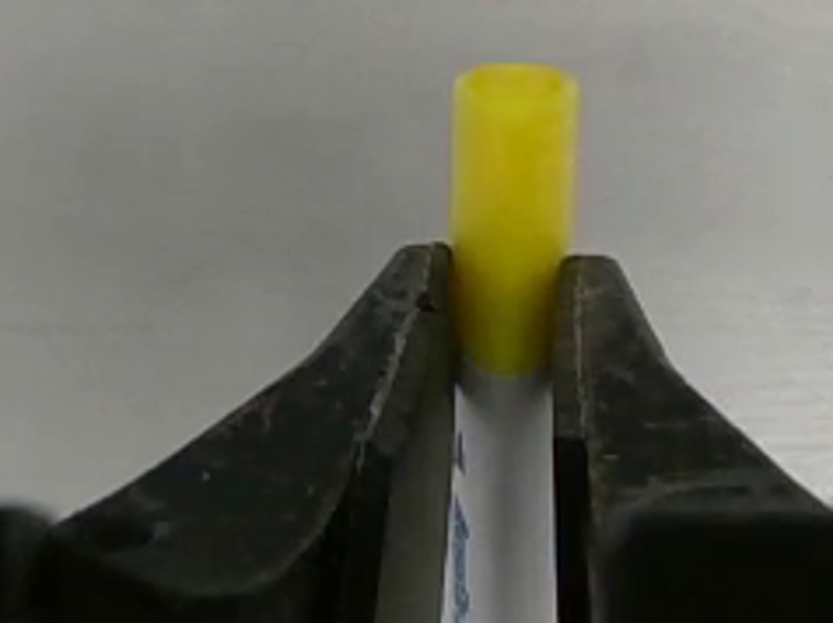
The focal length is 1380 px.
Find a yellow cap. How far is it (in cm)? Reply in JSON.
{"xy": [505, 204], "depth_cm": 13.5}
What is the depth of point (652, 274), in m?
0.25
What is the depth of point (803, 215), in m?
0.25
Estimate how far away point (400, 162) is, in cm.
25.1
